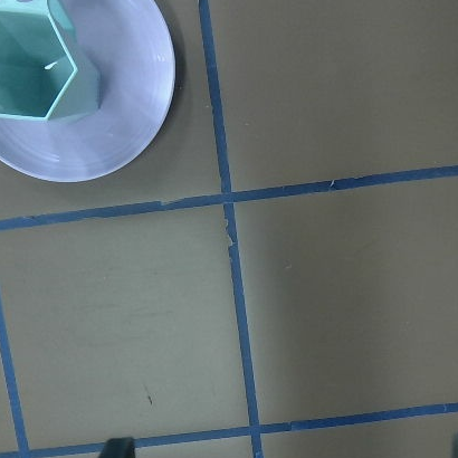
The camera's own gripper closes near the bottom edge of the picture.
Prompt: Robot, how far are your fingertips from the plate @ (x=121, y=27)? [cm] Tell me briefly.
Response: Approximately 43.4 centimeters.

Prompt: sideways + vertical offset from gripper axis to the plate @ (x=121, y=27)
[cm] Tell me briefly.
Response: Shift 13.3 centimeters left and 23.4 centimeters up.

